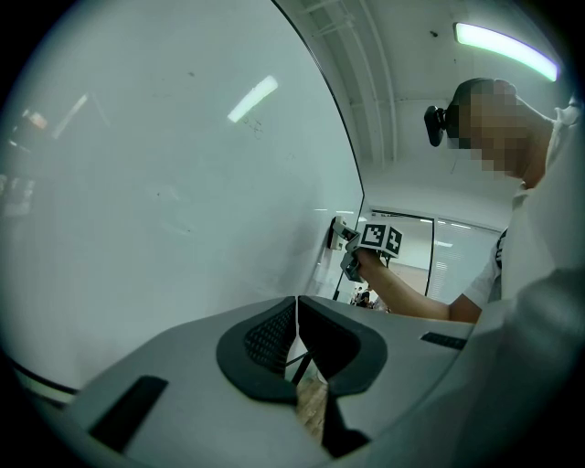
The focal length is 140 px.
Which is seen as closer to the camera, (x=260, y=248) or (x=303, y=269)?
(x=260, y=248)

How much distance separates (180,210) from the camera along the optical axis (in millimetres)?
127

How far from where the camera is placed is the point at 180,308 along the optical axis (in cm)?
13.3

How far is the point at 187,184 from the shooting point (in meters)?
0.128

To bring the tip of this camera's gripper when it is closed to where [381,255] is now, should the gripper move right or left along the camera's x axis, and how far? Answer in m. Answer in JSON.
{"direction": "right", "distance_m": 0.203}

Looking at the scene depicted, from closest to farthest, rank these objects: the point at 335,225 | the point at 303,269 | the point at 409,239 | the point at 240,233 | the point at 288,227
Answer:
the point at 240,233, the point at 288,227, the point at 303,269, the point at 335,225, the point at 409,239

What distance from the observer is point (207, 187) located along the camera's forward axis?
147 millimetres

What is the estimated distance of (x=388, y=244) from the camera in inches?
10.41

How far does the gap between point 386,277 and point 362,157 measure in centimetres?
271.0

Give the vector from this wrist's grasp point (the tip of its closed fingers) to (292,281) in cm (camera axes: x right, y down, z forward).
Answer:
(-1.1, 6.8, 20.8)

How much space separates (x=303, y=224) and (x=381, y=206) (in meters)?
1.993

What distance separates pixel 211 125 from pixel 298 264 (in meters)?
0.310

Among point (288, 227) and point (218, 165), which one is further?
point (288, 227)

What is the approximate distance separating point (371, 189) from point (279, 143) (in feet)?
7.286

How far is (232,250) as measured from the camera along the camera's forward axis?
7.37 inches

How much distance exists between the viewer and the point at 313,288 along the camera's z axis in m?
0.422

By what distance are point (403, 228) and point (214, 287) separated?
12.363 ft

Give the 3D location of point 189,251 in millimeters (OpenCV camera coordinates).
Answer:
(-123, 25, 141)

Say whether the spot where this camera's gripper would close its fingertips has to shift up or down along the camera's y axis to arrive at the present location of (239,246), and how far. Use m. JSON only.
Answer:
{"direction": "up", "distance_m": 0.031}

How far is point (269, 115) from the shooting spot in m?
0.193

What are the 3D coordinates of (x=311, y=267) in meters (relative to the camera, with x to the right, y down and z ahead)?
(0.051, 0.104, 0.384)

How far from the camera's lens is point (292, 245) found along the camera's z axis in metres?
0.300

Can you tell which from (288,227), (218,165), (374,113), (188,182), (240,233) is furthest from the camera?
(374,113)

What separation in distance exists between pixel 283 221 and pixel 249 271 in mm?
111

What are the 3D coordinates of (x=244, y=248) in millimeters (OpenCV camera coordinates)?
(-74, 26, 203)

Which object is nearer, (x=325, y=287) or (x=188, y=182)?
(x=188, y=182)

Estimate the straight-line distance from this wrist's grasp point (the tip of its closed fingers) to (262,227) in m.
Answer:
0.143
